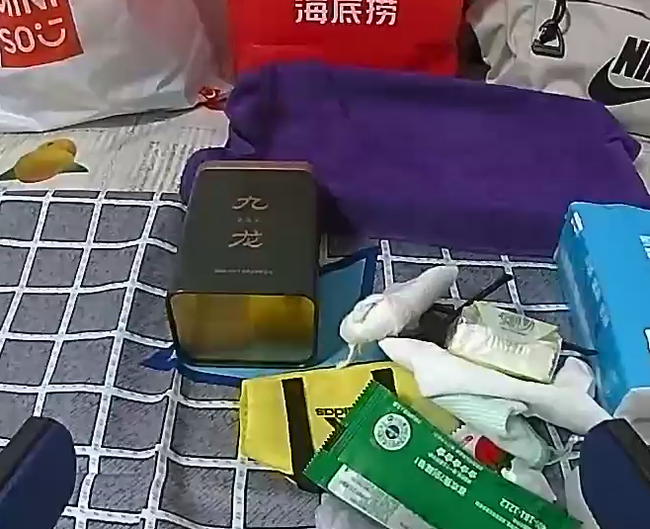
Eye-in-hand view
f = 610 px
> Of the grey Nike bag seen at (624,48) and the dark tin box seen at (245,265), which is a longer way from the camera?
the grey Nike bag
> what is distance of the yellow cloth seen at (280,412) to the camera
29.2 centimeters
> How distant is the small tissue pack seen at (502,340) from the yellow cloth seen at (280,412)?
11.4 centimeters
